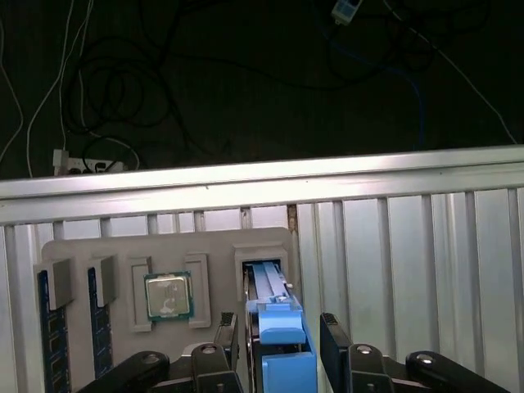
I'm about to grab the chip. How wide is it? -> Measured across, the chip comes to 35mm.
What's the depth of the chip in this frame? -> The camera sees the chip at a depth of 254mm.
